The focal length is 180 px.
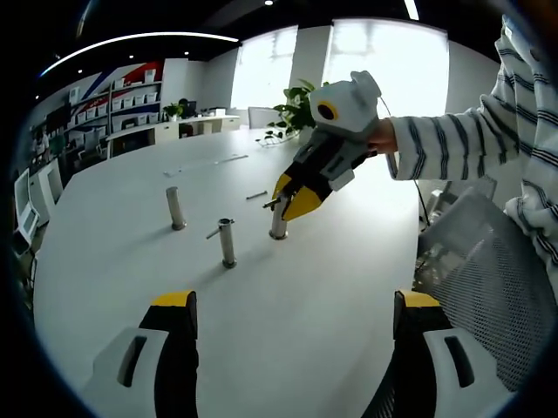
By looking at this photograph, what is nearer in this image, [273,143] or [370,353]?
[370,353]

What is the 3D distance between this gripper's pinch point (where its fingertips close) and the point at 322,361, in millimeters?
81

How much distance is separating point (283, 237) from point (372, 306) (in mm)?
158

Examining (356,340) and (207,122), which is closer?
(356,340)

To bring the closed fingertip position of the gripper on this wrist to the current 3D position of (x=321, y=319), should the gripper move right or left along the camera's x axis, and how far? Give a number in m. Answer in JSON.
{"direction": "right", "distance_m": 0.027}

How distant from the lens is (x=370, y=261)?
0.811 feet

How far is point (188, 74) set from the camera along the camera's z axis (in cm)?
332.8

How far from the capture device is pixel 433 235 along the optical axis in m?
0.29

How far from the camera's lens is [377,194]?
0.47 m

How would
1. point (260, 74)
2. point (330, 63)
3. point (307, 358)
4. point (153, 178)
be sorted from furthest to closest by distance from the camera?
point (260, 74) > point (330, 63) > point (153, 178) > point (307, 358)

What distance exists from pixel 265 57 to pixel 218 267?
12.990ft

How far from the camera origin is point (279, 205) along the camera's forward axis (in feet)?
0.72

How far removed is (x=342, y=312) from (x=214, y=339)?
5.30 inches

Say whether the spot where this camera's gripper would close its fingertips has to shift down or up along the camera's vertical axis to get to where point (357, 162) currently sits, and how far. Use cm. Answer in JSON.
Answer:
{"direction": "up", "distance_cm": 11.9}

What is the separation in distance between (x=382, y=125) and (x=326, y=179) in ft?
0.35

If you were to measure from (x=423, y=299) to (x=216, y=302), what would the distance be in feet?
0.60

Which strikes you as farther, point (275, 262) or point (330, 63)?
point (330, 63)

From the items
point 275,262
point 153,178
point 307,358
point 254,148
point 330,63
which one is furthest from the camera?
point 330,63

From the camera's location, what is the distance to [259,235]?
269mm

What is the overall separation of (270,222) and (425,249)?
311 millimetres

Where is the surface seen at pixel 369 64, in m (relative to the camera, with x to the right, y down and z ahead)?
(1.061, -2.040, 1.729)

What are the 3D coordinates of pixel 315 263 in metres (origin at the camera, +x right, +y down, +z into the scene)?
(0.031, 0.066, 0.235)

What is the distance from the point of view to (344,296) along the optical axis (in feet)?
0.64

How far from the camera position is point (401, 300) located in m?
0.08

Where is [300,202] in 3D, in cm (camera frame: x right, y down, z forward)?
(1.0, -1.2, 21.1)

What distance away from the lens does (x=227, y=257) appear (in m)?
0.20

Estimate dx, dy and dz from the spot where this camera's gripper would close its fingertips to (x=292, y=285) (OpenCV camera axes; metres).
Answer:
(-0.002, 0.024, 0.086)
